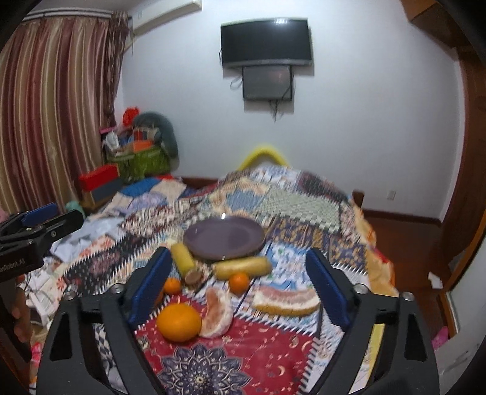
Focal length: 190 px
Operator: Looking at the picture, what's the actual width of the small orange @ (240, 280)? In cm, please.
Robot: 3.5 cm
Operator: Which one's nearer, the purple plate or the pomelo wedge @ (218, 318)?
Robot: the pomelo wedge
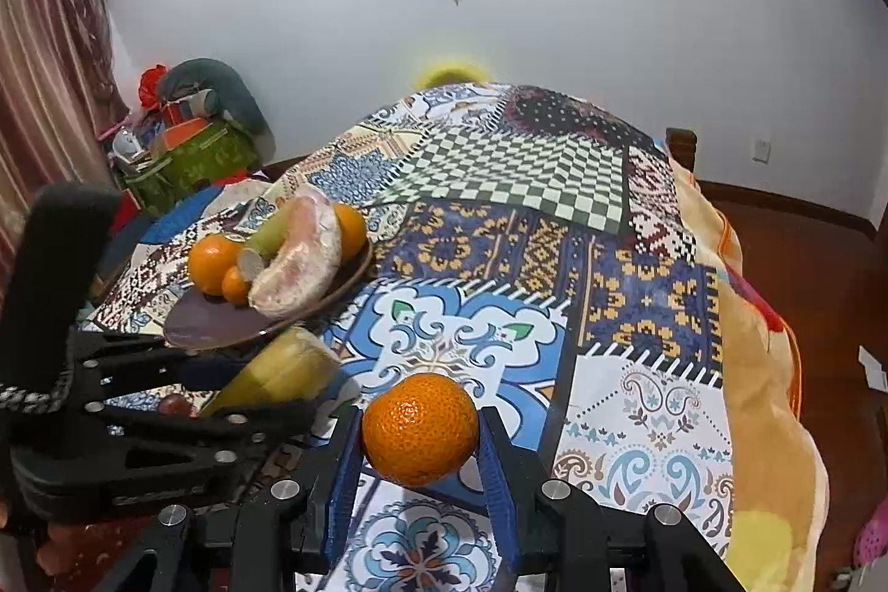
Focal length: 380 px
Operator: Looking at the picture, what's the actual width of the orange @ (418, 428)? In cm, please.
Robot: 3.5 cm
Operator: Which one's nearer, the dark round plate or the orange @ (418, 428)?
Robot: the orange
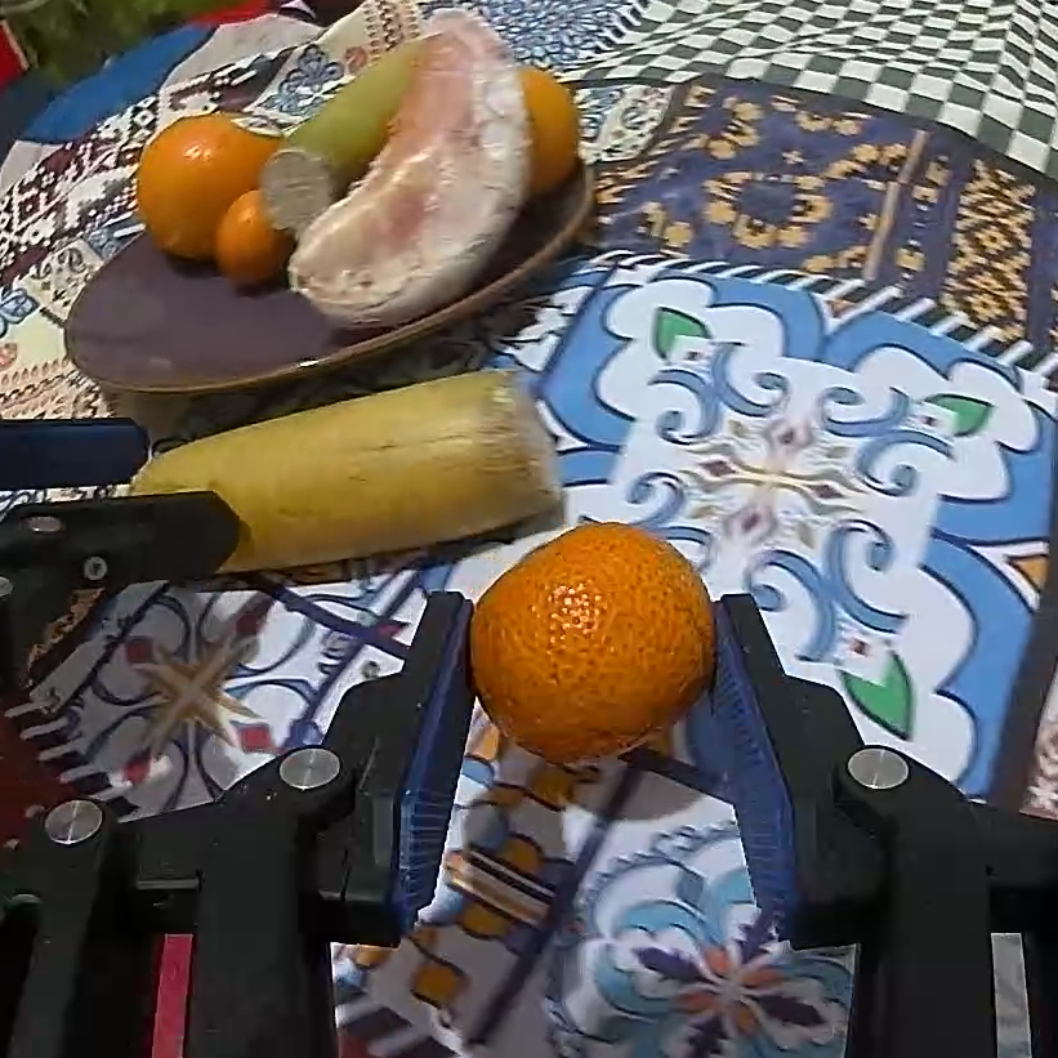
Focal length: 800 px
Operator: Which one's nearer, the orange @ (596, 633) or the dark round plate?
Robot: the orange
